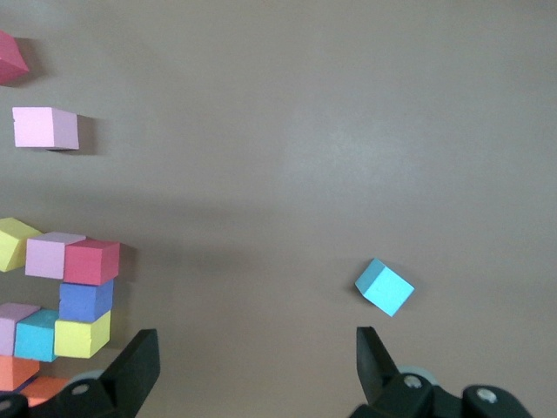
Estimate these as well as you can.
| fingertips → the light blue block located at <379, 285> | 15.8 in |
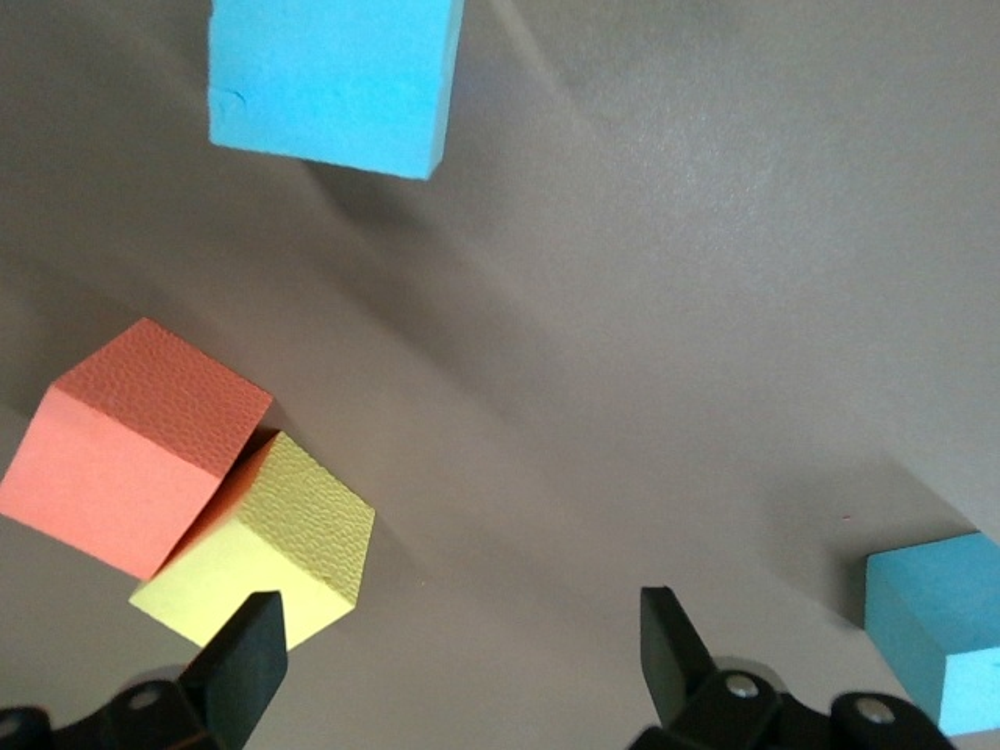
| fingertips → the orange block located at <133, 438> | 4.8 in |
